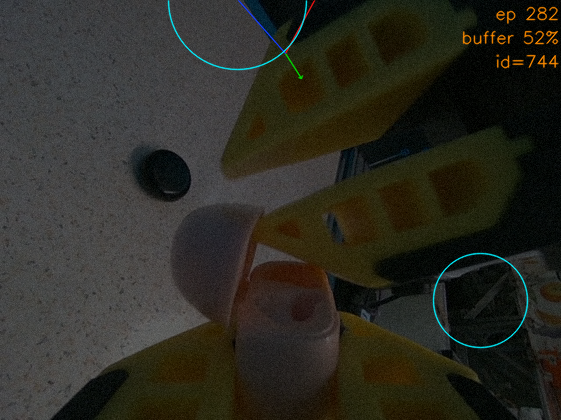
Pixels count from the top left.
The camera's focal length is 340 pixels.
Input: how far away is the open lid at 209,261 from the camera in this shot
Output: About 2.5 in.
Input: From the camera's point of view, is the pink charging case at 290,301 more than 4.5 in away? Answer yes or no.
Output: No.
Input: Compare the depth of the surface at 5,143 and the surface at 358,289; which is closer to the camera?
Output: The surface at 5,143.
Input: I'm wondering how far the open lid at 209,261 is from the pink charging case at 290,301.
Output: About 0.8 in.
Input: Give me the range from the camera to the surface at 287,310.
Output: About 2.7 in.
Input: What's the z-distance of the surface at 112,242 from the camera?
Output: About 10.6 in.
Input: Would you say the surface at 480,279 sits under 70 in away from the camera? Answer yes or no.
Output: No.
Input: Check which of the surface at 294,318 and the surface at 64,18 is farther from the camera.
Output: The surface at 64,18.
